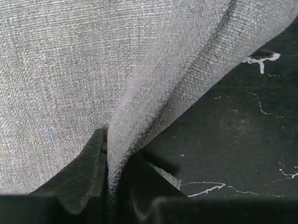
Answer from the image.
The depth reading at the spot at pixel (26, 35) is 12.7 cm.
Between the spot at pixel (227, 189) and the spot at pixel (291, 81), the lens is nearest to the spot at pixel (291, 81).
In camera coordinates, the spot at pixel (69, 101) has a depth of 14.2 cm.
